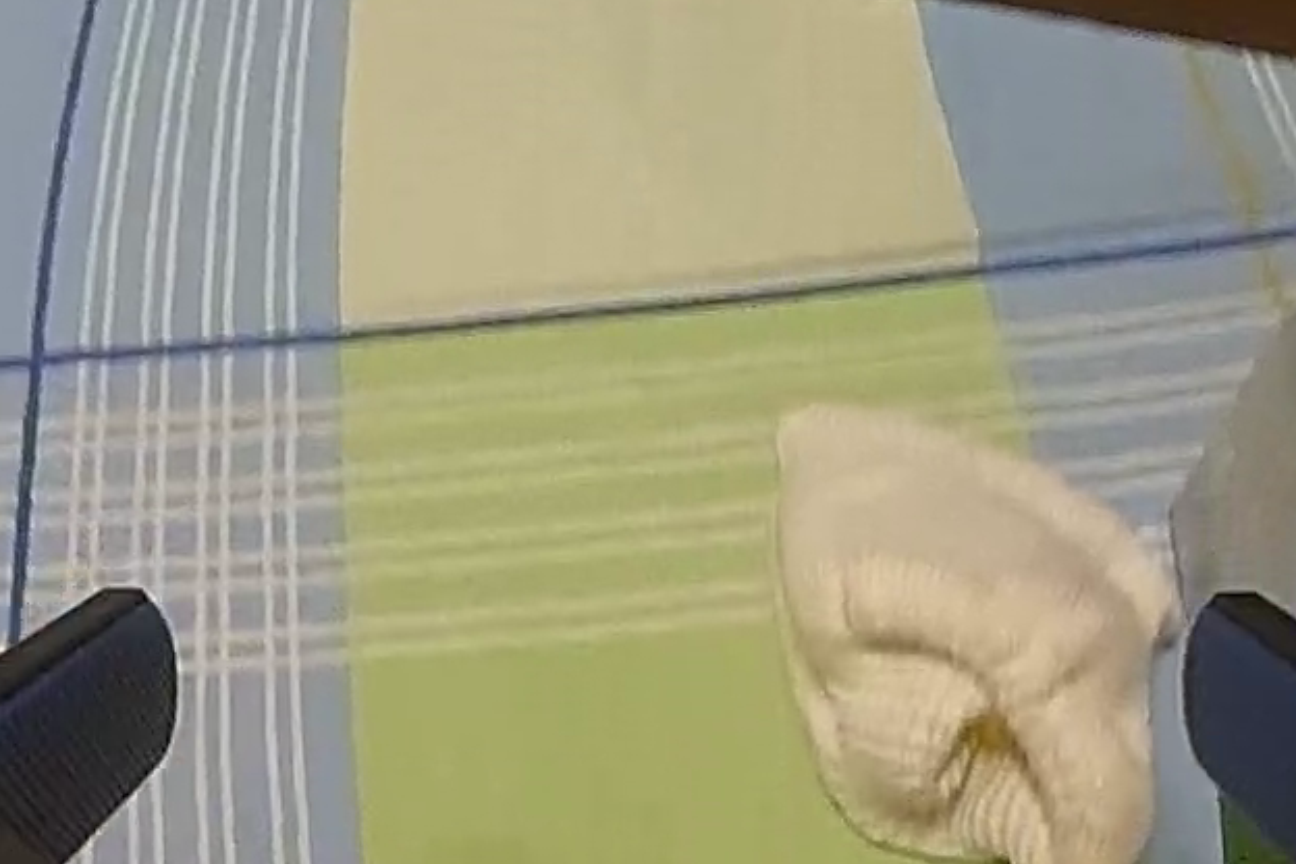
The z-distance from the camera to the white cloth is 0.248 metres.
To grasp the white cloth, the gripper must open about 0.064 metres.
